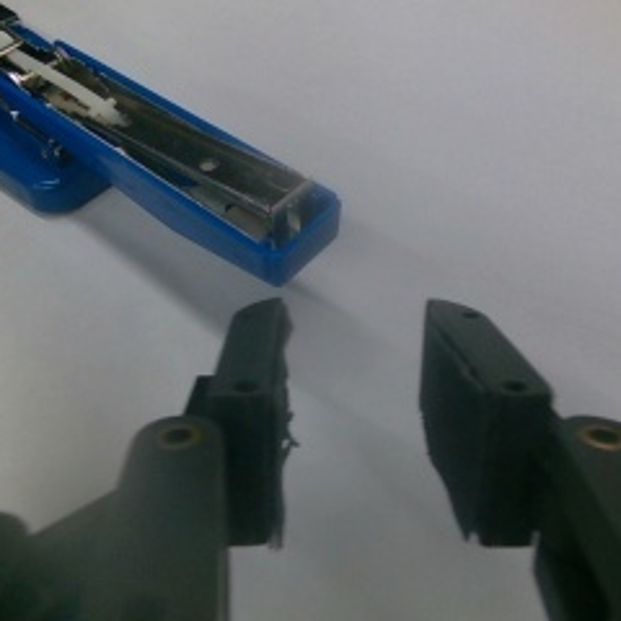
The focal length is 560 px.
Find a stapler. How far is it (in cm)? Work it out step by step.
Location: (63, 130)
Edges: (43, 211), (121, 74)
Size in the image = √((121 − 43)² + (211 − 74)²) = 158 px
True size ≈ 4.7 cm
Depth = focal length × true size ÷ size in the image = 560 × 4.7 ÷ 158 = 16.7 cm
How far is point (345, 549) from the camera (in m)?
0.119
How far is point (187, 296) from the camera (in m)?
0.157
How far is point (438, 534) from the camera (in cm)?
12.0
